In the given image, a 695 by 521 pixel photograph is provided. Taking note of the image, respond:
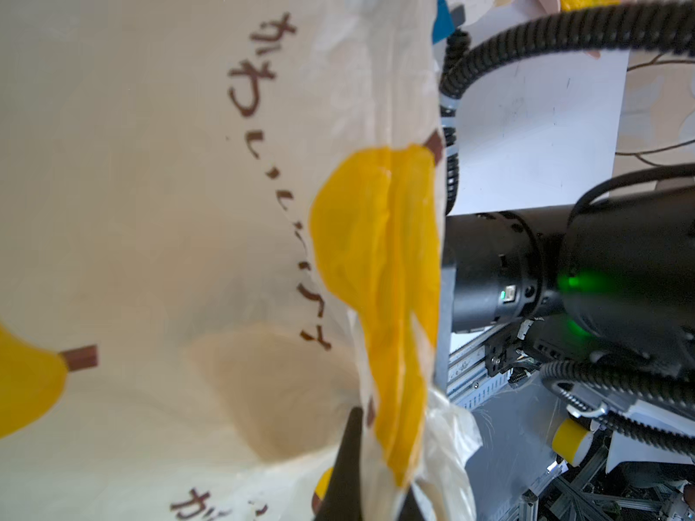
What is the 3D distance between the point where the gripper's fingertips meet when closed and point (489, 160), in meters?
0.366

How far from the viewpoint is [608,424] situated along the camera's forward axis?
0.534ft

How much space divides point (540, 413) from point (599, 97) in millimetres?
587

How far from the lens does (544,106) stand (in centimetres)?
38.3

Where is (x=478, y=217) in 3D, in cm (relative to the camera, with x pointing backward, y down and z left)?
(-13.4, -1.9, -6.3)

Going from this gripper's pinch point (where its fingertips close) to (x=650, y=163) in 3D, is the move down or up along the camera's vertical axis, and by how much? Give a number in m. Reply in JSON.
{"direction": "up", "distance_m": 0.221}

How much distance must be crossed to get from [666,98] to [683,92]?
0.84 inches

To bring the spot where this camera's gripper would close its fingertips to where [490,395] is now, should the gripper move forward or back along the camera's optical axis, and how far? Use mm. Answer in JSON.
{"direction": "forward", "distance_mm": 395}

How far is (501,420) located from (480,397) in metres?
0.107

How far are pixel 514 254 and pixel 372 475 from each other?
0.334 ft

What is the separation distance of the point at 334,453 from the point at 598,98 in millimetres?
605

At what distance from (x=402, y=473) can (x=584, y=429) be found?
33.63 inches

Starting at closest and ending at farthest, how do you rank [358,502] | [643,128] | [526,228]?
1. [358,502]
2. [526,228]
3. [643,128]

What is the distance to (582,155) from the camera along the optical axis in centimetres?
45.2

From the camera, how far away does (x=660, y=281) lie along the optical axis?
0.088m

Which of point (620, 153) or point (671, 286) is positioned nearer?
point (671, 286)

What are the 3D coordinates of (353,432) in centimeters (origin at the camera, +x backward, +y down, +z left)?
(-8.0, 4.4, -0.2)

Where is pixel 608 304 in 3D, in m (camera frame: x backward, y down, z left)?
(-0.107, 0.016, -0.104)

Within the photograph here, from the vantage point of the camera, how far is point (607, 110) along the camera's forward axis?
453mm

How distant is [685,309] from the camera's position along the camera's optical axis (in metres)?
0.083

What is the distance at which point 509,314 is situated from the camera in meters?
0.128

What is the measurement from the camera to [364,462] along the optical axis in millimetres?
69

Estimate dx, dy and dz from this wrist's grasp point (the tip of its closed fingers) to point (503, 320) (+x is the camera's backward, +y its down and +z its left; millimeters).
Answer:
(-37, -24, -66)

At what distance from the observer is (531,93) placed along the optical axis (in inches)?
14.44

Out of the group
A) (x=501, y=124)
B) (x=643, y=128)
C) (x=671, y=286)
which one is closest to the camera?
(x=671, y=286)

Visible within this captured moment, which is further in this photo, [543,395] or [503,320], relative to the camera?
[543,395]

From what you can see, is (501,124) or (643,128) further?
(643,128)
